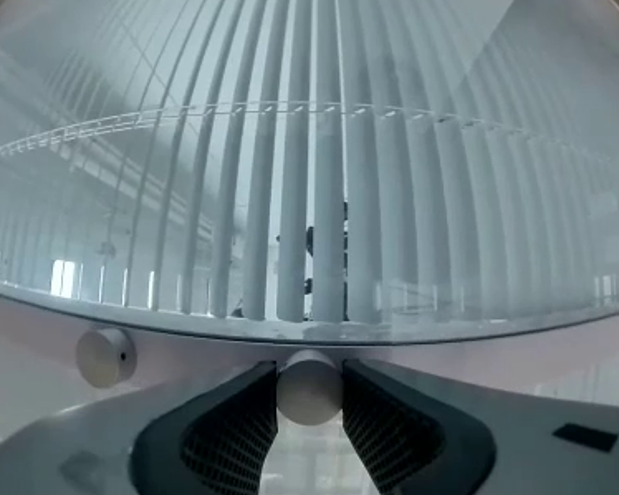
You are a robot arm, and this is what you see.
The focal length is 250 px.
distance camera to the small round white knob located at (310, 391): 10.3 cm
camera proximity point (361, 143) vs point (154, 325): point (154, 325)
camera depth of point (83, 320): 11.7 cm
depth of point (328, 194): 14.8 cm
